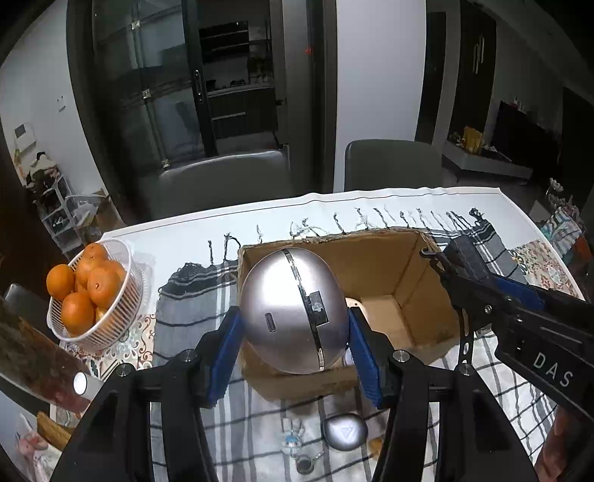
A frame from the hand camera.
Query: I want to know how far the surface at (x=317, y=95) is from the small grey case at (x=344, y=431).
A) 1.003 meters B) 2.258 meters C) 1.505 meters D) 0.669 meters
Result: C) 1.505 meters
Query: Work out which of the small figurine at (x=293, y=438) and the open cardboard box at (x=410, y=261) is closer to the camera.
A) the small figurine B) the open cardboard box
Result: A) the small figurine
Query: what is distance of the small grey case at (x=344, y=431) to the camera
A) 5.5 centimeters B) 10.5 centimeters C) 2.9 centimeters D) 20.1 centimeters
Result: D) 20.1 centimeters
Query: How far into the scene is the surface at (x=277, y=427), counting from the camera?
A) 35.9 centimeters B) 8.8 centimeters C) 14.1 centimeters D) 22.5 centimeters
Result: D) 22.5 centimeters
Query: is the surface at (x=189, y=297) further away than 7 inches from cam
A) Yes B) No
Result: A) Yes
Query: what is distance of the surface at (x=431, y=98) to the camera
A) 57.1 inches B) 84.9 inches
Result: B) 84.9 inches
